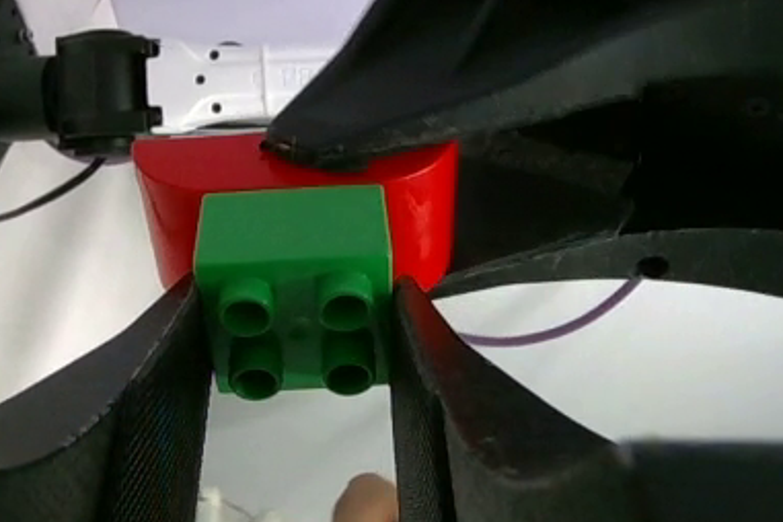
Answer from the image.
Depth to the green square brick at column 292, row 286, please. 12.9 centimeters
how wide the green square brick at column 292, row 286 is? 3.1 centimeters
